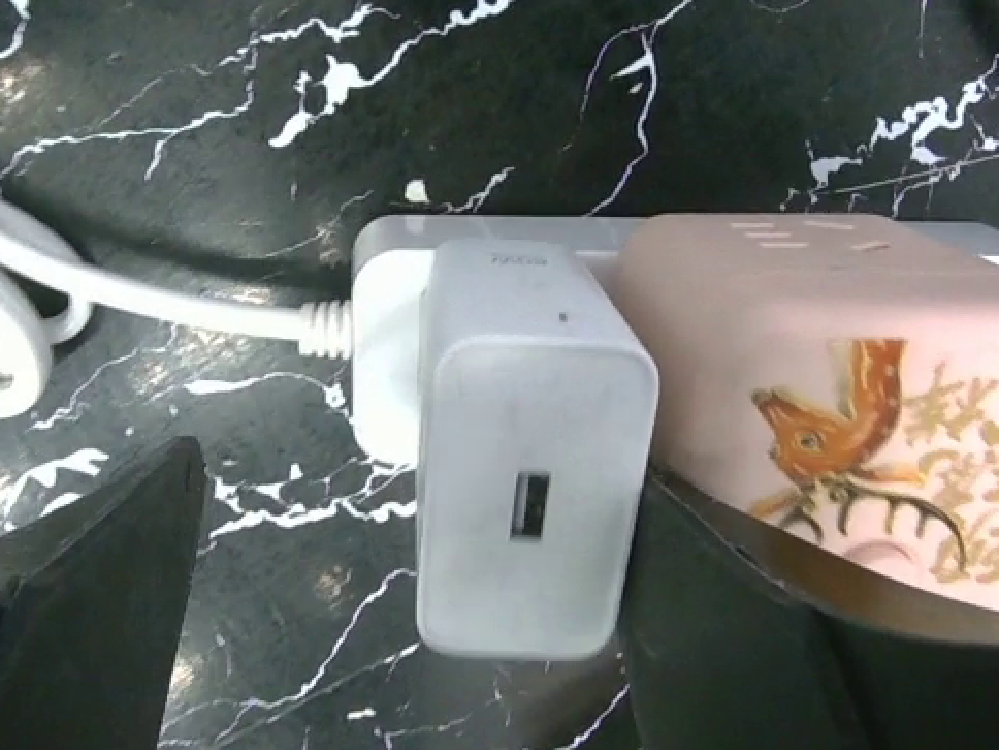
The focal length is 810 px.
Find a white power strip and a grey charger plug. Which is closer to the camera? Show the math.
White power strip: at (395, 246), depth ≈ 16.1 cm
Grey charger plug: at (537, 379), depth ≈ 10.6 cm
Compare the depths: 10.6 < 16.1
Answer: grey charger plug
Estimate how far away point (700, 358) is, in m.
0.118
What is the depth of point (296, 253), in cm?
20.0
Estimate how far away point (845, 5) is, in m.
0.178
